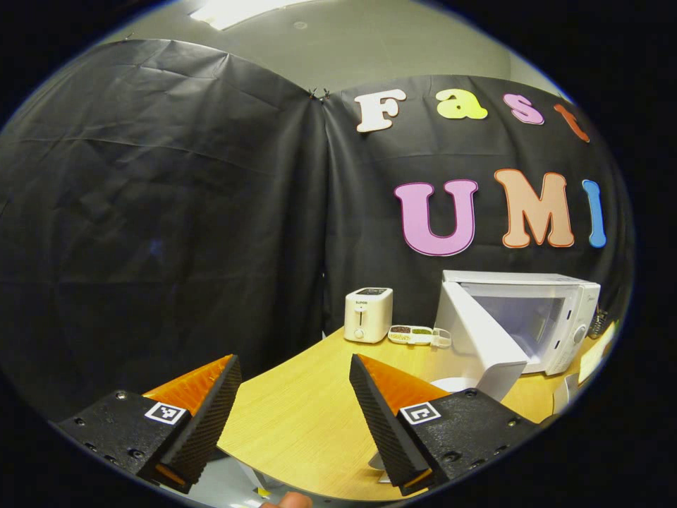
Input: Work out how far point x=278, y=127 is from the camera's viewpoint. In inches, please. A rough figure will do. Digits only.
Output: 29
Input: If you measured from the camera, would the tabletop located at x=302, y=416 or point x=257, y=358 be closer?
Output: tabletop located at x=302, y=416
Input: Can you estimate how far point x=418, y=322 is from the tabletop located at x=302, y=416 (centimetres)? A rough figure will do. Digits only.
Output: 64
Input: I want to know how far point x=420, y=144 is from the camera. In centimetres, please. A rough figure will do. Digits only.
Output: 78
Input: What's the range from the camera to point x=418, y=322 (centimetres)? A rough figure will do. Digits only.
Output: 80
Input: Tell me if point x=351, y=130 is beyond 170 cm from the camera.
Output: No
